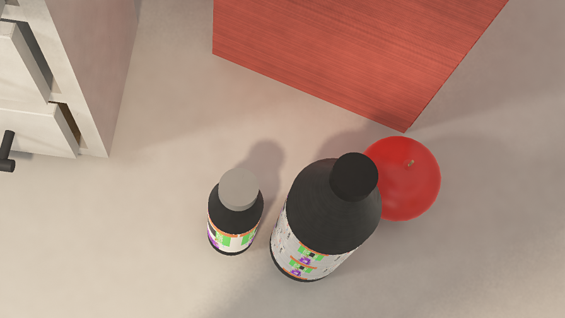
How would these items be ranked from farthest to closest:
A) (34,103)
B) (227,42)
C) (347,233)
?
(227,42), (34,103), (347,233)

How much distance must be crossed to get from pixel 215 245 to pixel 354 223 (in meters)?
0.18

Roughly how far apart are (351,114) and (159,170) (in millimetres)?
206

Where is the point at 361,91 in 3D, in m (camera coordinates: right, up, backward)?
(0.078, 0.066, -0.605)

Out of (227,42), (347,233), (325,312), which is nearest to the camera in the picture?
(347,233)

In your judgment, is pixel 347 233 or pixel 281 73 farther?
pixel 281 73

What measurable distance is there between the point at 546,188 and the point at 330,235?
1.051 ft

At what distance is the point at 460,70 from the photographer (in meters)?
0.68

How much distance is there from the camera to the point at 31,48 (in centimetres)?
42.3

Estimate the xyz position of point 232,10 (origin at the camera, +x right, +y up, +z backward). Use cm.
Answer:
(-4.5, 13.6, -56.6)

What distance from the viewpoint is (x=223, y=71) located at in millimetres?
647

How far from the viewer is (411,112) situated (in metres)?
0.60

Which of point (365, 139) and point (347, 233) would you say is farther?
point (365, 139)

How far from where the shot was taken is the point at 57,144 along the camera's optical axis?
54.5 cm

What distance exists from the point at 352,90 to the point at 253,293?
218mm

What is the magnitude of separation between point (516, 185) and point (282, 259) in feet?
0.88

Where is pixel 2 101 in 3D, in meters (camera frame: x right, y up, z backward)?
(-0.221, 0.045, -0.486)

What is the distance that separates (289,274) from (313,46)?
0.690 feet

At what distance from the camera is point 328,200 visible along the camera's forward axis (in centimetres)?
41.7

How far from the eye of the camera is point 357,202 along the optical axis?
414mm

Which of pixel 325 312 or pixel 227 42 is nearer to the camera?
pixel 325 312

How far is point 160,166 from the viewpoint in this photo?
602 mm

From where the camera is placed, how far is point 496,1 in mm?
431
